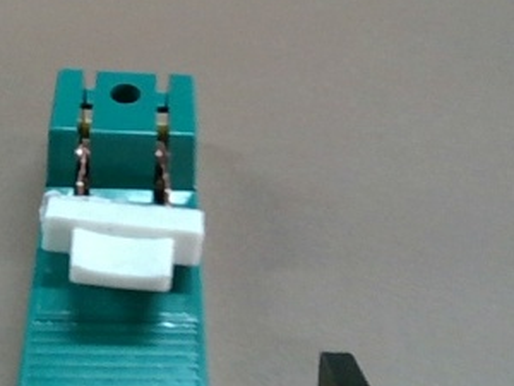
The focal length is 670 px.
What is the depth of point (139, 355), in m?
0.15
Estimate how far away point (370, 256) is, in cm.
21.7
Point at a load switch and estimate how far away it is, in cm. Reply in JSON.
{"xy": [119, 321], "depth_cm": 16.0}
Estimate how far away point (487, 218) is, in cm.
23.3
